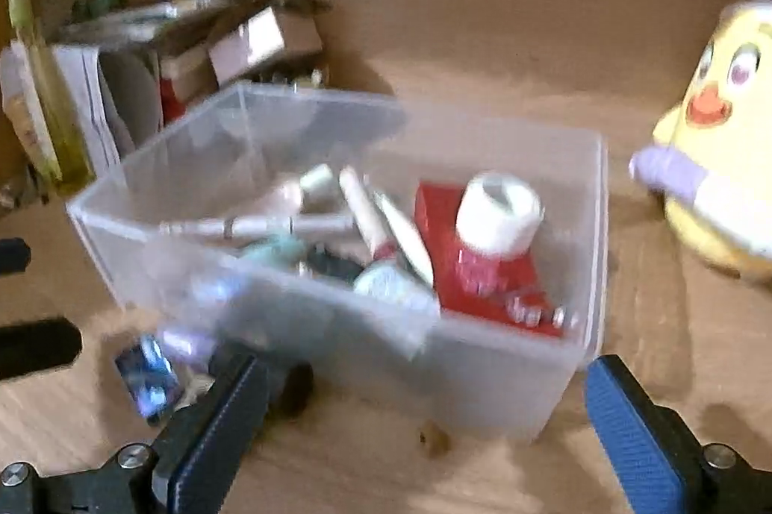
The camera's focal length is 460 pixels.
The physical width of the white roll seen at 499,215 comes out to four centimetres.
